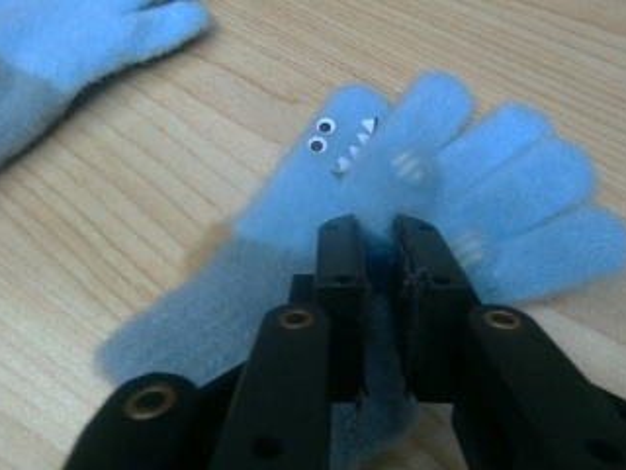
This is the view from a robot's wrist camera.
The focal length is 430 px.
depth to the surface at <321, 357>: 2.4 inches
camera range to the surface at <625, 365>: 4.0 inches
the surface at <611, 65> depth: 5.4 inches
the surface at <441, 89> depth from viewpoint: 5.2 inches
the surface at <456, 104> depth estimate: 4.7 inches
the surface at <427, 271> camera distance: 3.0 inches
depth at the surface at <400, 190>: 4.1 inches
